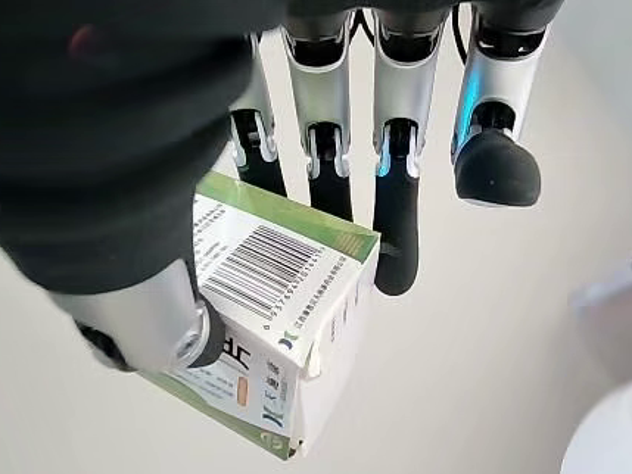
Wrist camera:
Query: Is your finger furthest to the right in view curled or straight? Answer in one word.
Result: Curled
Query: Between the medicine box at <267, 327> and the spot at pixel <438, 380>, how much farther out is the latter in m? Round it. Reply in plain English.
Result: Close to 0.55 meters.
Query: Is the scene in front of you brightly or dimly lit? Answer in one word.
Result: Brightly
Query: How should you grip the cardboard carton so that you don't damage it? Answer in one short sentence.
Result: Hold it gently but securely between your thumb and fingers so the thin cardboard isn't crushed.
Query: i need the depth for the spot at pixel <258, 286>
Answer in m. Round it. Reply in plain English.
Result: I'd estimate 0.10 meters.
